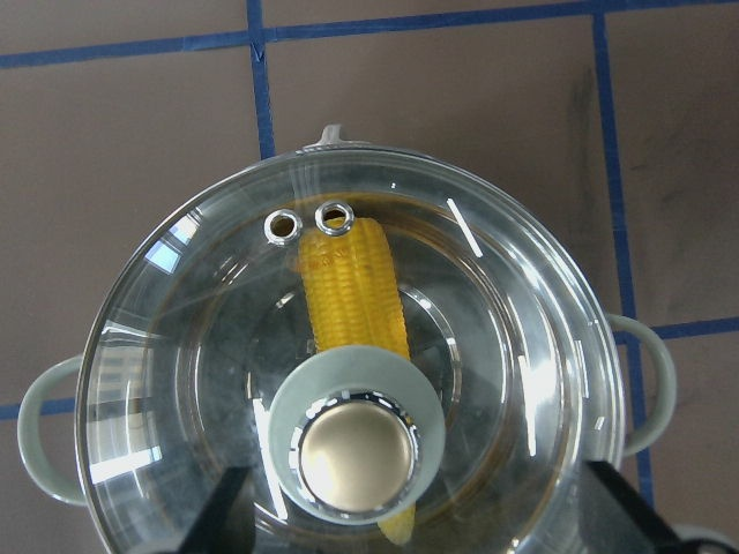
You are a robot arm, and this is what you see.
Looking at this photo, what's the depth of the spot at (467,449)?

320 mm

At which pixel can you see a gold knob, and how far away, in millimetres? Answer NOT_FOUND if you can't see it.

(356,459), 176 mm

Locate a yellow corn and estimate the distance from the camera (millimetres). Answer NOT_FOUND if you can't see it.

(346,289), 275 mm

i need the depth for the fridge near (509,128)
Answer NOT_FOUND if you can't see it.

NOT_FOUND

